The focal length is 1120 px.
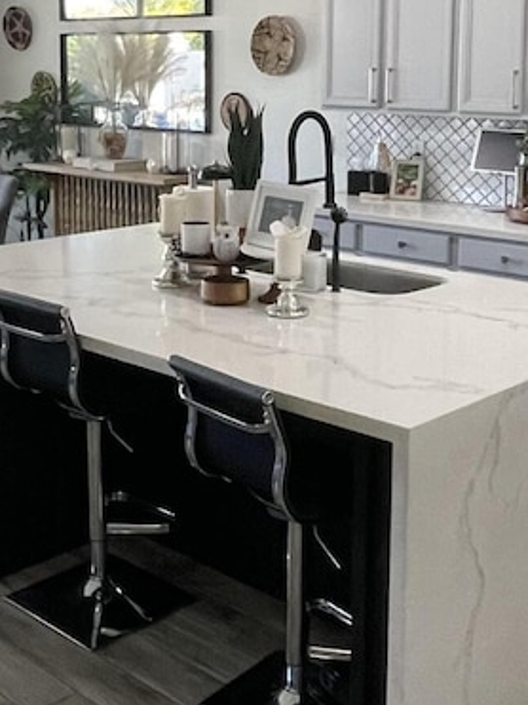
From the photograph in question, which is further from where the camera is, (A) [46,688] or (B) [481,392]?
(A) [46,688]

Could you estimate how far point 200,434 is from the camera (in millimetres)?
2560

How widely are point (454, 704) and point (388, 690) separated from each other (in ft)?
0.72

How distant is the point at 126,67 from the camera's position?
6917 mm

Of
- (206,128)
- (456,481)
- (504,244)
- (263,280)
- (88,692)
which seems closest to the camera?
(456,481)

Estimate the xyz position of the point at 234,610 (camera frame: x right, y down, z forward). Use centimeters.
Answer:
(-9, 73, 332)

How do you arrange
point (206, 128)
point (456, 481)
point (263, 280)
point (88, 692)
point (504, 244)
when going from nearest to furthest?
point (456, 481), point (88, 692), point (263, 280), point (504, 244), point (206, 128)

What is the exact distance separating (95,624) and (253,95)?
12.7ft

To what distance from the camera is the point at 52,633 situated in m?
3.16

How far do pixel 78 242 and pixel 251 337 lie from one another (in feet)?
4.87

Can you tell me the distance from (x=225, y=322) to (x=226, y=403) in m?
0.63

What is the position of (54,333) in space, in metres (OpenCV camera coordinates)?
(-0.53, -0.05, 2.83)

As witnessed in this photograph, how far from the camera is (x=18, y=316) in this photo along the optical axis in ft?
9.56

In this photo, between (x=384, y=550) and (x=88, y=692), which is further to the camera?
(x=88, y=692)

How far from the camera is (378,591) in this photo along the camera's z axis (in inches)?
94.8

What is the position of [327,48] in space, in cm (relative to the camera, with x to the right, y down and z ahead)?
(31, -149, 538)

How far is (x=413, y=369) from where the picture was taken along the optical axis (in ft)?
8.42

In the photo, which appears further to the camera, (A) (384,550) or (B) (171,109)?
(B) (171,109)

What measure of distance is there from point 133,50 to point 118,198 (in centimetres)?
98

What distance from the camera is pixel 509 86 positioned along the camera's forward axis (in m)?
4.80

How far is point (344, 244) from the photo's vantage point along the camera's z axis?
5.30 meters

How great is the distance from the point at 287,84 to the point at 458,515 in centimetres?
409

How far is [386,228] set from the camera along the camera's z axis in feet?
16.6
